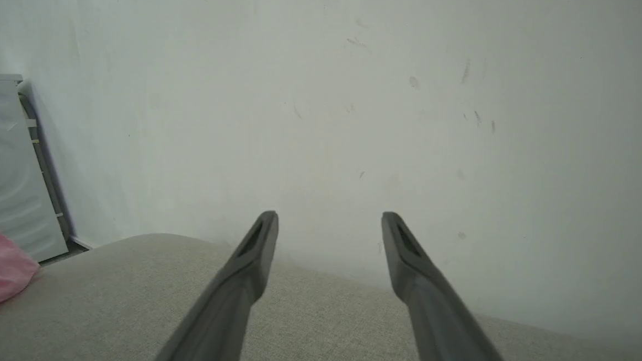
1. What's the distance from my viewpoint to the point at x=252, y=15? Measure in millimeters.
It's roughly 457 mm from the lens.
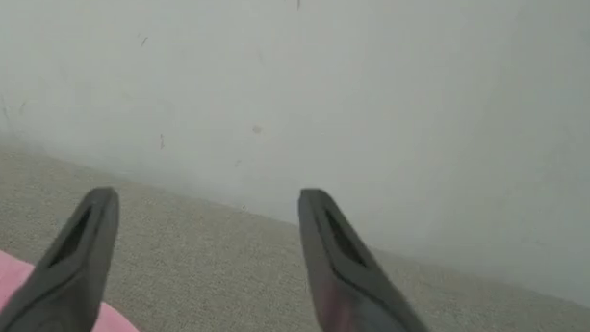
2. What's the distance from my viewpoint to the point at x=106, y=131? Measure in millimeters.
It's roughly 609 mm from the lens.
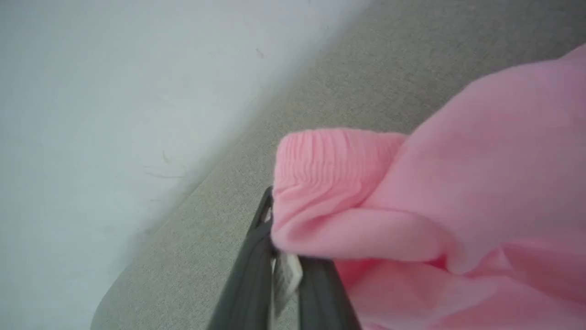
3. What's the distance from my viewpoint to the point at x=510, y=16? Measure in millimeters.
It's roughly 199 mm from the lens.
